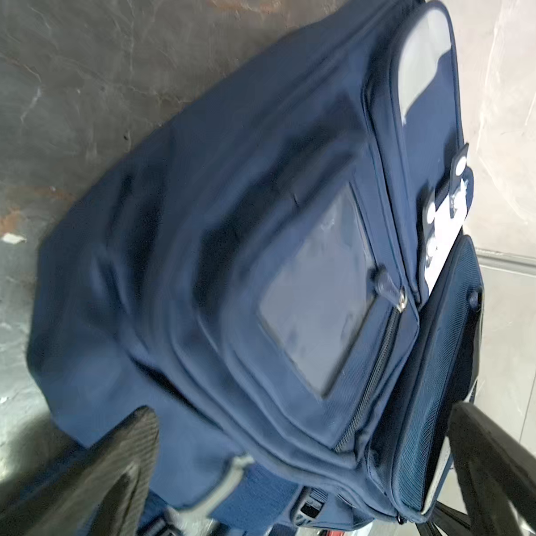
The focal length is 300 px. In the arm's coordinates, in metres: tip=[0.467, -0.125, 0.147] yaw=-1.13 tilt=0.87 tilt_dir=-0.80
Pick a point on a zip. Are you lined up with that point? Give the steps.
Zip: pixel (387, 291)
Where the gripper would land if lowered vertically: (136, 314)
Error right in the picture ≈ 0.131 m
Error up in the picture ≈ 0.003 m
Picture right, in the arm's axes = (cos(yaw), sin(yaw)) = (cos(-1.13), sin(-1.13)) = (0.427, -0.904)
Picture up, in the arm's axes = (-sin(yaw), cos(yaw)) = (0.904, 0.427)
Move = error right * picture right + error up * picture up = 0.131 * (0.427, -0.904) + 0.003 * (0.904, 0.427) = (0.059, -0.117) m
Goal = tip + move = (0.467, -0.125) + (0.059, -0.117) = (0.526, -0.242) m
Length of the move = sqrt(0.059^2 + (-0.117)^2) = 0.131 m
Lined up (within 0.02 m)? 0.131 >= 0.02, so no
